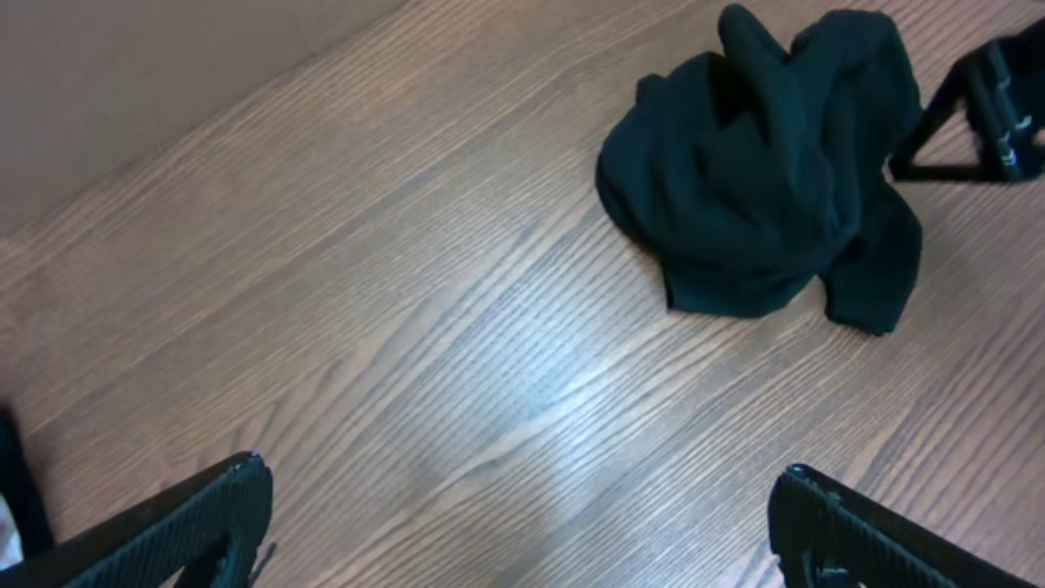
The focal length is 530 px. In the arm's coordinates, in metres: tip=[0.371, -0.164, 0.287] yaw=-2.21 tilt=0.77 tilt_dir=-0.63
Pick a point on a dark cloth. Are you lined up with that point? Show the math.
Dark cloth: at (742, 185)
Spot straight below the gripper: (523, 473)
Offset right in the picture ≈ 0.153 m
Offset up in the picture ≈ 0.196 m
Picture right, in the arm's axes = (cos(yaw), sin(yaw)) = (cos(-2.21), sin(-2.21)) = (-0.597, -0.803)
Picture up, in the arm's axes = (-sin(yaw), cos(yaw)) = (0.803, -0.597)
Move = offset right × picture right + offset up × picture up = 0.153 × (-0.597, -0.803) + 0.196 × (0.803, -0.597) = (0.066, -0.240) m
Target = tip + move = (0.371, -0.164) + (0.066, -0.240) = (0.437, -0.404) m
Distance to move = √(0.066² + (-0.240)²) = 0.249 m
Lined up (within 0.02 m)? 0.249 ≥ 0.02, so no
